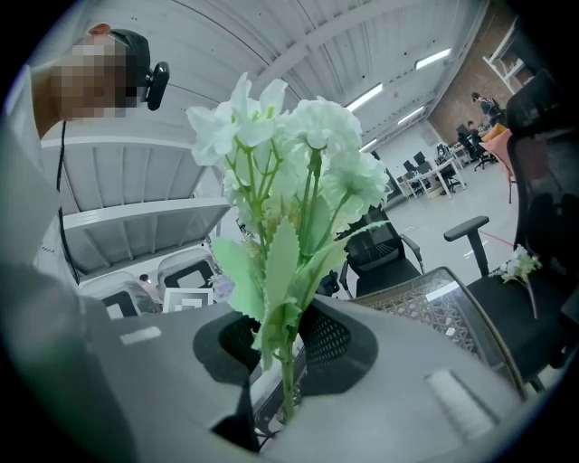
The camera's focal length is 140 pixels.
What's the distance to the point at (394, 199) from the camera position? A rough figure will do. 157 in
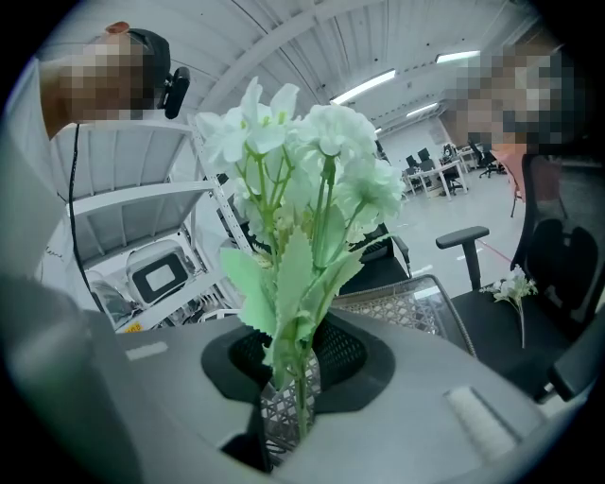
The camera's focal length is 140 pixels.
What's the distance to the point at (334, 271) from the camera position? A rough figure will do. 3 in
